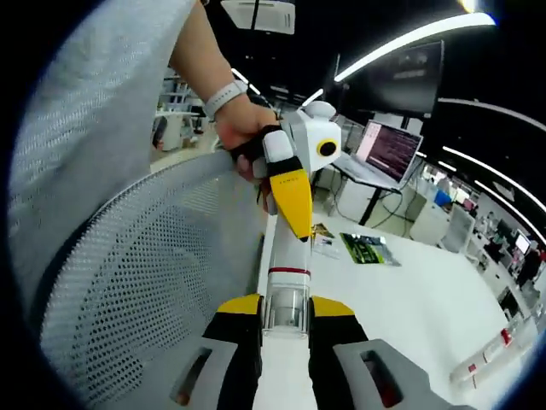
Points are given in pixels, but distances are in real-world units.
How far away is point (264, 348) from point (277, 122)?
0.851 feet

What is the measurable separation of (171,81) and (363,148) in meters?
4.533

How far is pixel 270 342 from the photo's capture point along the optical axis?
17.1 centimetres

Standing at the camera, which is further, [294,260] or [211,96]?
[211,96]

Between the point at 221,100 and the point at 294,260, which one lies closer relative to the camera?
the point at 294,260

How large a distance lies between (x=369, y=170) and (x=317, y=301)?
2.484 ft

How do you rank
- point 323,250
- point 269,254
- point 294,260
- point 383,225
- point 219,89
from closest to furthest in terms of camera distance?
point 294,260 → point 219,89 → point 269,254 → point 323,250 → point 383,225

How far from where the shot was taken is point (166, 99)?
282.7cm

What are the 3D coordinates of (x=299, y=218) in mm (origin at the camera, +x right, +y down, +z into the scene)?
(9, 3, 117)

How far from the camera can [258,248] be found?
1.054 feet

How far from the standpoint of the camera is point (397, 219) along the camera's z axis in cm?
306.6

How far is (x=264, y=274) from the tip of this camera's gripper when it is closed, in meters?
0.151

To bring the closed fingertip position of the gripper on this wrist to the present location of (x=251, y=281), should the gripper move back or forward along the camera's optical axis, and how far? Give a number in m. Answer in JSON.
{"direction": "forward", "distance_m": 0.128}

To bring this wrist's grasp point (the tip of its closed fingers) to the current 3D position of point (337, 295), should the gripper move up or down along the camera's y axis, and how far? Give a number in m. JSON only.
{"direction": "down", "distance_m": 0.077}

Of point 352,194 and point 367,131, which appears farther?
point 352,194

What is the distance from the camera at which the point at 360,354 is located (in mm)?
46

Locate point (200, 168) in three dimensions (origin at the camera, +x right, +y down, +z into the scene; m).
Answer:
(-0.095, -0.051, 0.182)

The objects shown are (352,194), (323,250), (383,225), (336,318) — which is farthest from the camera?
(383,225)

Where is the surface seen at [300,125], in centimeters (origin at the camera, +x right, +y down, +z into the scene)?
(1.7, -9.6, 17.9)

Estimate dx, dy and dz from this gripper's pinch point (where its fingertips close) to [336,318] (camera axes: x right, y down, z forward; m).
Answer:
(0.015, -0.002, -0.049)

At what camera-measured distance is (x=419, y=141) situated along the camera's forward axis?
1.677ft

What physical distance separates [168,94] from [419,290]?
485.7cm

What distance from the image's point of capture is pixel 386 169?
2.161 ft

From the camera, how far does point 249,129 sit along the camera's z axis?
202 mm

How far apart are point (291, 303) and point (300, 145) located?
0.541 ft

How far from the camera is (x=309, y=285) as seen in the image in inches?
4.25

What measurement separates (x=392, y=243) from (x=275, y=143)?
1.647ft
